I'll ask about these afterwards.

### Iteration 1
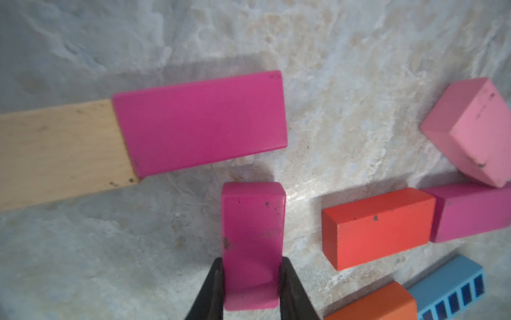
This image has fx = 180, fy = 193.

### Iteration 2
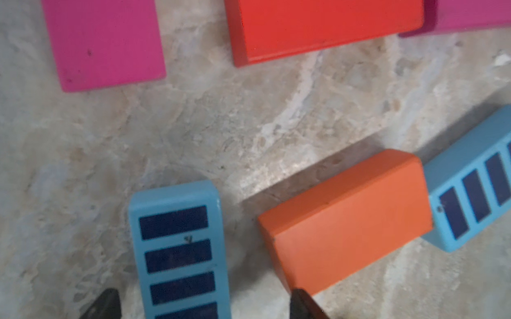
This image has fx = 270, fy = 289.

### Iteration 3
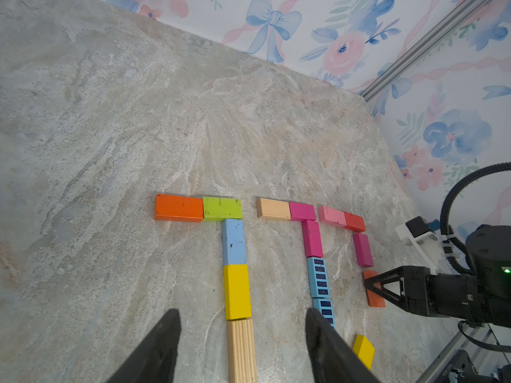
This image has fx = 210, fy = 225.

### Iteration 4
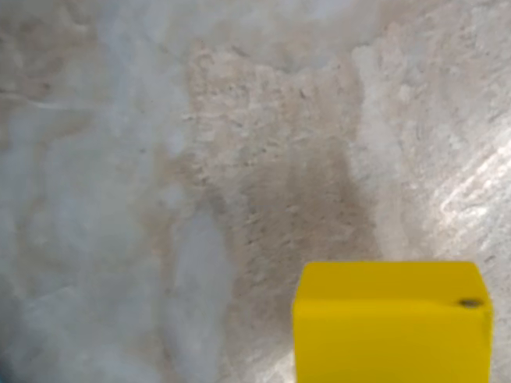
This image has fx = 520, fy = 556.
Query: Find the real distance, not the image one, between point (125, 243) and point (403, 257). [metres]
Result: about 0.059 m
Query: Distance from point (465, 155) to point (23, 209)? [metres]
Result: about 0.090 m
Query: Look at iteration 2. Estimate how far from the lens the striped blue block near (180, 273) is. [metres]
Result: about 0.088 m
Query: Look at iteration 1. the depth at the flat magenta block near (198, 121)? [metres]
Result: about 0.067 m
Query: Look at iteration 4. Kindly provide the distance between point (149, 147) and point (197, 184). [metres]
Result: about 0.011 m
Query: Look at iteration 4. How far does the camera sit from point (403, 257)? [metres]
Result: about 0.113 m
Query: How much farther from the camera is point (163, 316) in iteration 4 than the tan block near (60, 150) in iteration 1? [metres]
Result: 0.061 m
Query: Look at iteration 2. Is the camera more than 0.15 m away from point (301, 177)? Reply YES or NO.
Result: NO
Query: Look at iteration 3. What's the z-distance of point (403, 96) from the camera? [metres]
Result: about 0.777 m
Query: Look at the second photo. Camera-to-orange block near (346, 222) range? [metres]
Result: about 0.106 m
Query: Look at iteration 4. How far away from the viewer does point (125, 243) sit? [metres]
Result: about 0.119 m
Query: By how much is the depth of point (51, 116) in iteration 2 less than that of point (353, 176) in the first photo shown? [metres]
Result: 0.027 m
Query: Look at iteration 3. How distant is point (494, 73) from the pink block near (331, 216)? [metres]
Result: about 0.609 m
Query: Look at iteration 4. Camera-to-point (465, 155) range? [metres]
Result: about 0.106 m
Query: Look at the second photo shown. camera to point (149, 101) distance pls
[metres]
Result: about 0.086 m
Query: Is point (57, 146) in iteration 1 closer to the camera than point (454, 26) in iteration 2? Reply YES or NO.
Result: YES
